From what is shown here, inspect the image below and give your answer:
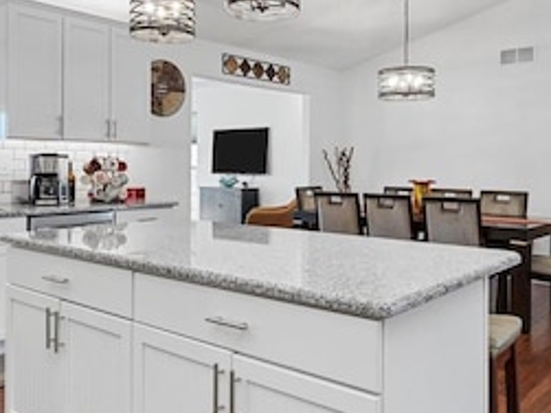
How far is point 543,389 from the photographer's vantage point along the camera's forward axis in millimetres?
3239

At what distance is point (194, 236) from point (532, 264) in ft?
10.6

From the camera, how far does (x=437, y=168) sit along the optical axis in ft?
22.8

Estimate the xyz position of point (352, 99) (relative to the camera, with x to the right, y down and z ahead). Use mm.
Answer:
(1027, -1413, 7661)

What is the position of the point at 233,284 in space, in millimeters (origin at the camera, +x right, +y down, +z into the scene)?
(-106, 203, 1618)

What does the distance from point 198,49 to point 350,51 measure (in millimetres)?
2101

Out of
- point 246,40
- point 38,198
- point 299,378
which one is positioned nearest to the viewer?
point 299,378

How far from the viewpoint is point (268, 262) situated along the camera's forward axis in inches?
73.9

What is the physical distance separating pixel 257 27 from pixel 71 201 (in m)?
2.51

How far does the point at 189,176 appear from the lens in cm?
576

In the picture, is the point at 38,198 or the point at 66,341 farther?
the point at 38,198

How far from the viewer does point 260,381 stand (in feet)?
5.22

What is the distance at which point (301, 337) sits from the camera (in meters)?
1.50

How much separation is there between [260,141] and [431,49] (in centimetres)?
257

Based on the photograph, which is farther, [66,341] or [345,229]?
[345,229]

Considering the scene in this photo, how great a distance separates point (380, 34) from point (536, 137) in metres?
2.06

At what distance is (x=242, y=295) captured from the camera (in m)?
1.63

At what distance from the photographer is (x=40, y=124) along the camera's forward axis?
4310 millimetres

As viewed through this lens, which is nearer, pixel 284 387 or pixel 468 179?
pixel 284 387

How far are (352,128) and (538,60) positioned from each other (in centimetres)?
246

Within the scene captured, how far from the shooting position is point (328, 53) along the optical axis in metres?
6.96

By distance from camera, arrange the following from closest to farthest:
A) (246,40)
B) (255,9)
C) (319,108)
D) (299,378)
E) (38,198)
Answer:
(299,378) → (255,9) → (38,198) → (246,40) → (319,108)

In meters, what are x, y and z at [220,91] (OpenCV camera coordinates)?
(-0.78, -1.72, 8.69)
